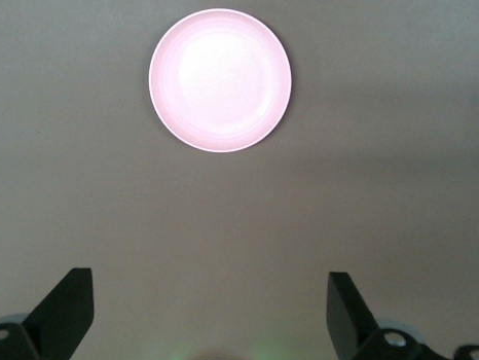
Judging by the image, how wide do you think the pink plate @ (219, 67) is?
Best guess: 19.7 cm.
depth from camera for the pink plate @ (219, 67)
About 56.1 cm.
